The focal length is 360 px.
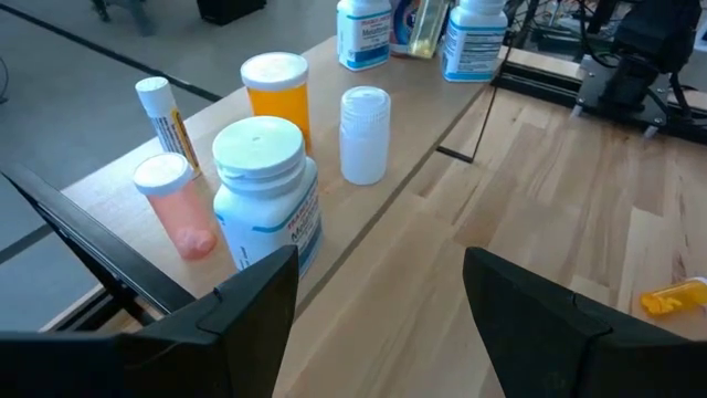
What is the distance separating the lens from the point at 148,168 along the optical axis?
0.570ft

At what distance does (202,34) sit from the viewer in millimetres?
2900

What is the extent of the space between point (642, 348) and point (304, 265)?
0.163m

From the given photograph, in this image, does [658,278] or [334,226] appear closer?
[334,226]

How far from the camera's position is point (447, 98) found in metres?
0.341

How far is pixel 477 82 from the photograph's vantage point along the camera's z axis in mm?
363

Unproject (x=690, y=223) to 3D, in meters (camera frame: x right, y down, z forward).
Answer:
(0.401, 0.026, 0.424)

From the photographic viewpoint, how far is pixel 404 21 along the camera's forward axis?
1.209 feet

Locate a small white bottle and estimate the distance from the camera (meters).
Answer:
(365, 133), 0.227 meters

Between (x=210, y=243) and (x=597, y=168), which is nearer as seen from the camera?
(x=210, y=243)

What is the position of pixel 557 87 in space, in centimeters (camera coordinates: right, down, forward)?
(35.4, -20.0, 62.3)

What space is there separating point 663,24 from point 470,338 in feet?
1.665

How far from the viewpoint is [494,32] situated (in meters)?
0.331

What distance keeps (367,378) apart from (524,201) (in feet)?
0.961

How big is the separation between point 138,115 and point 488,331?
2418 mm

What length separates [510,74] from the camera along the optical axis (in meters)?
0.658

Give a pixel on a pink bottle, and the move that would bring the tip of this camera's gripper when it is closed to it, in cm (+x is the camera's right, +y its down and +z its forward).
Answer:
(178, 205), offset (-10.1, -1.7, 7.3)

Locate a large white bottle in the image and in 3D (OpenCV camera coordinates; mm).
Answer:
[266,191], at (-38, -4, 151)

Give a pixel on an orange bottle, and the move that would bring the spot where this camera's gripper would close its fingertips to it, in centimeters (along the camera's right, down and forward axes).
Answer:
(277, 101), offset (-6.3, -8.7, 13.3)

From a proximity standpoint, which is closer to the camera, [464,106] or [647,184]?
[464,106]

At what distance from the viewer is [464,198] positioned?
0.454 metres

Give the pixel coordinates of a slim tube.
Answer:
[164, 115]
